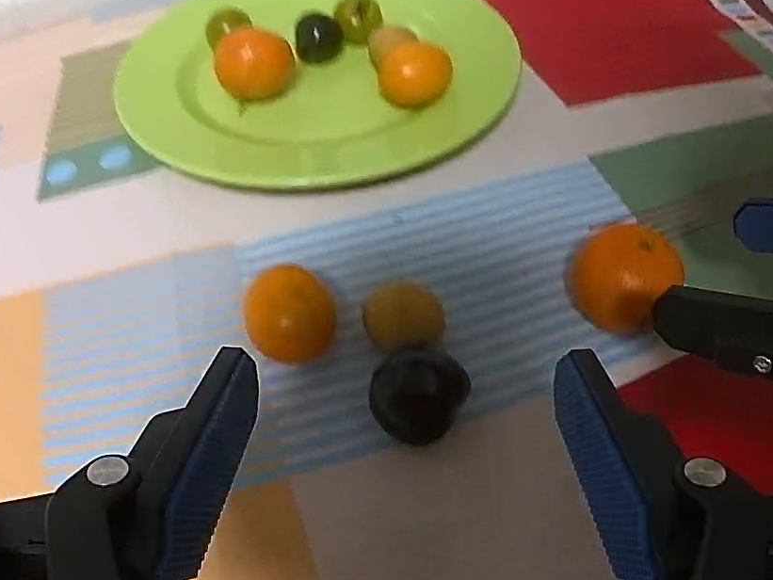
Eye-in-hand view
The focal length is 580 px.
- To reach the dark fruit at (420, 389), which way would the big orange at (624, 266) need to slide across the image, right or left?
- left
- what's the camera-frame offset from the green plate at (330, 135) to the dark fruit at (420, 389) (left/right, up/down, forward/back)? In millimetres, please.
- 39 mm right, 87 mm down and 106 mm back
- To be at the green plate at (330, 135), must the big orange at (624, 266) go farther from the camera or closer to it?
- farther
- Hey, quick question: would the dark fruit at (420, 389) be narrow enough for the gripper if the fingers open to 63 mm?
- yes
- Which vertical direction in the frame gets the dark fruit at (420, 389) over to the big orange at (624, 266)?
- up
